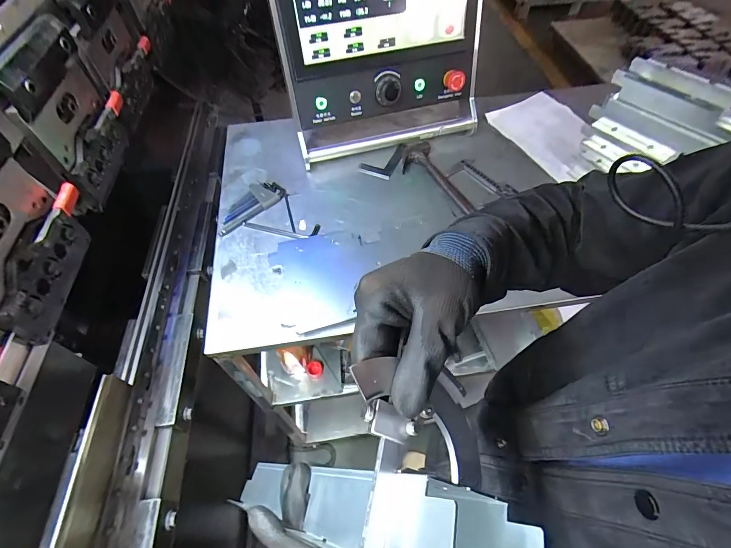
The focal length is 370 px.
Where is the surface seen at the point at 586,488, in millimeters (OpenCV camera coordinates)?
(156, 151, 260)

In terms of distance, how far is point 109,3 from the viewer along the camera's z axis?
0.558 meters

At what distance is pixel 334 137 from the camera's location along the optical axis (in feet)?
2.926

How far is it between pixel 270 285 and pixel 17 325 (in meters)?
0.370

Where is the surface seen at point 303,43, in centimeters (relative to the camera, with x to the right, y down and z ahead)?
(-12.1, -45.2, 72.2)

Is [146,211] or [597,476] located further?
[146,211]

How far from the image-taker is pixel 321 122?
830mm

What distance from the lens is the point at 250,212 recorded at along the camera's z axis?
0.796 meters

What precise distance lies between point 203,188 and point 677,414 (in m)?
0.930

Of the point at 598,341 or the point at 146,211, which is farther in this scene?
the point at 146,211

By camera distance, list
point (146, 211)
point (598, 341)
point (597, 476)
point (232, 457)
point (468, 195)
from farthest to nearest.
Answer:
point (232, 457) > point (146, 211) > point (468, 195) > point (598, 341) > point (597, 476)

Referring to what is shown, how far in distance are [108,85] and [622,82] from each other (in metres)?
0.832

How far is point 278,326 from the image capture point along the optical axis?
0.633 metres

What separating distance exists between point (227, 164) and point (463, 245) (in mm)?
777

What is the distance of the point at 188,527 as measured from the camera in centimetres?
118.3

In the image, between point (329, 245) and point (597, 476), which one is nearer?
point (597, 476)

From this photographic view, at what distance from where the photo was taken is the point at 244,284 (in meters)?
0.706

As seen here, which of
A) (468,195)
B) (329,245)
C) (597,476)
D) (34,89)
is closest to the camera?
(597,476)

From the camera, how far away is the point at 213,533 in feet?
4.002

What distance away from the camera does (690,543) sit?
18.9 centimetres

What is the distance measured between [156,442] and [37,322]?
287 mm

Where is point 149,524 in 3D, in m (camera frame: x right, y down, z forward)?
(-0.297, 0.345, 0.508)

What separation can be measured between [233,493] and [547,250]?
138.2 centimetres
